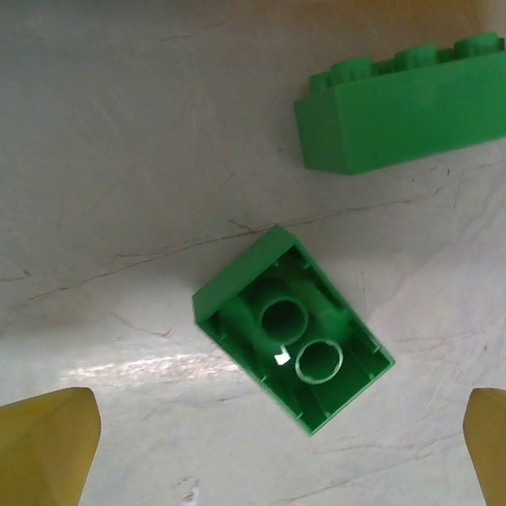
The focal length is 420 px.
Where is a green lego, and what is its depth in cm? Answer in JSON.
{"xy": [424, 102], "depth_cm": 8.9}
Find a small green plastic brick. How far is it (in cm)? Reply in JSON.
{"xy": [271, 308], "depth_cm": 11.0}
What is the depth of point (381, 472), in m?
0.155
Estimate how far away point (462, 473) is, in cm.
16.5
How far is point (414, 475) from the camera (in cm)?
15.9
